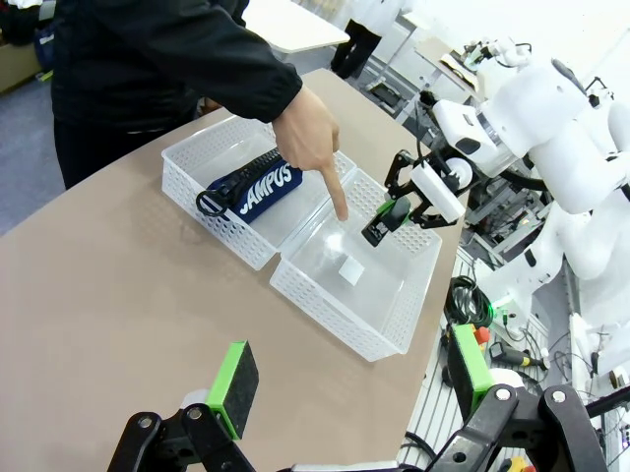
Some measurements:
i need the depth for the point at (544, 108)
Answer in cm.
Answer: 34.0 centimetres
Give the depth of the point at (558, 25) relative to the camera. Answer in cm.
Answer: 247.7 centimetres
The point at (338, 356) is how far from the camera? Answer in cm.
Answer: 49.0 centimetres
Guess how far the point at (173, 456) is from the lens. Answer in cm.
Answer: 9.2 centimetres
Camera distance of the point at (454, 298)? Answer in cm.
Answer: 87.8 centimetres
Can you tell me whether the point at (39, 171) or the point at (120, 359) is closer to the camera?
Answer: the point at (120, 359)
